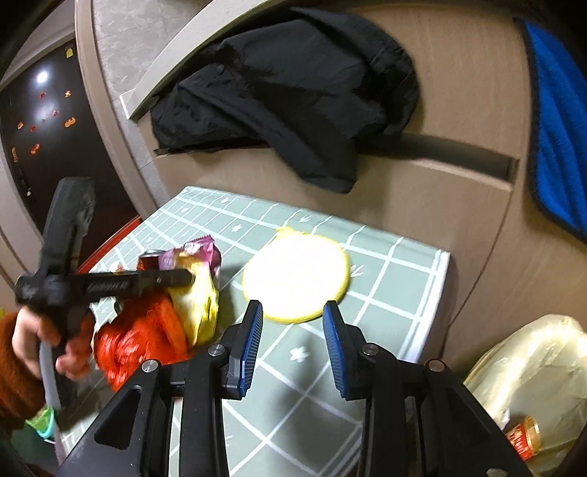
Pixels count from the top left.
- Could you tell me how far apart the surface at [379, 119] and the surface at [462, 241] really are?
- It's about 0.151 meters.
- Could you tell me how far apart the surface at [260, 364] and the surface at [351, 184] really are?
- It's about 0.196 meters.
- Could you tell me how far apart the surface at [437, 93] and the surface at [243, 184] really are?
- It's about 0.340 meters.
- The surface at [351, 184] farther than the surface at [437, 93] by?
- Depth difference is 0.105 meters.
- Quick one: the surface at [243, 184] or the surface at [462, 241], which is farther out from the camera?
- The farther one is the surface at [243, 184].
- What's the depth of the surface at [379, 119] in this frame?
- The surface at [379, 119] sits about 0.154 meters away.
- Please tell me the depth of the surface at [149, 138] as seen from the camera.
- It's roughly 0.574 meters from the lens.
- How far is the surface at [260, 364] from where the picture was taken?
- Close to 0.173 meters.
